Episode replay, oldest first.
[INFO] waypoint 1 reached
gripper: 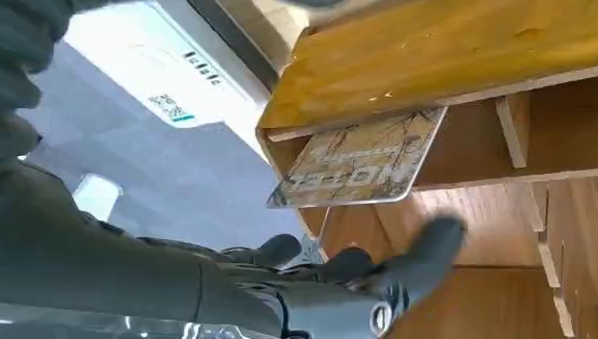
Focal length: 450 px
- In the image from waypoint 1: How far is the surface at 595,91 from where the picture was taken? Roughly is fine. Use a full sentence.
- From the look of it, the surface at 595,91 is 136 millimeters from the camera.
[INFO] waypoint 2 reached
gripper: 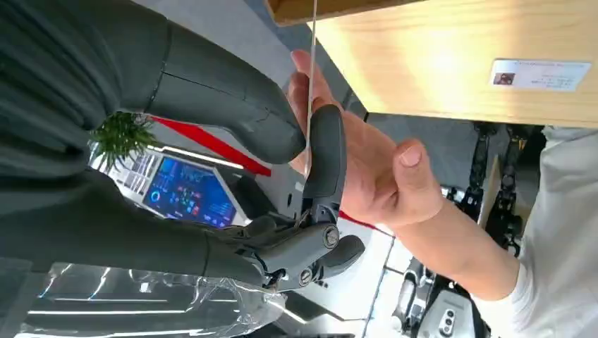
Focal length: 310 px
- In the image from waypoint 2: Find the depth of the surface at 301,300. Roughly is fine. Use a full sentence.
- Along the camera's viewing axis, the surface at 301,300 is 4351 millimeters out.
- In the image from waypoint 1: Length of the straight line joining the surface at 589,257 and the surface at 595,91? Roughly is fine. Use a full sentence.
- The actual distance between the surface at 589,257 and the surface at 595,91 is close to 92 millimeters.
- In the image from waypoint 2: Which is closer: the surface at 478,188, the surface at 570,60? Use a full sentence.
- Between the surface at 478,188 and the surface at 570,60, the lens is nearest to the surface at 570,60.
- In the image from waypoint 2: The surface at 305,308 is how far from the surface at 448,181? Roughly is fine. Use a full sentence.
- Taking depth into account, the surface at 448,181 and the surface at 305,308 are 2613 millimeters apart.
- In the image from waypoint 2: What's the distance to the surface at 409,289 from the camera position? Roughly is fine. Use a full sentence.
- Relative to the camera, the surface at 409,289 sits at a depth of 1805 millimeters.
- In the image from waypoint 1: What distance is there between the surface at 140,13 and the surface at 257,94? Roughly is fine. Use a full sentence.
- The surface at 140,13 and the surface at 257,94 sit about 66 millimeters from each other.
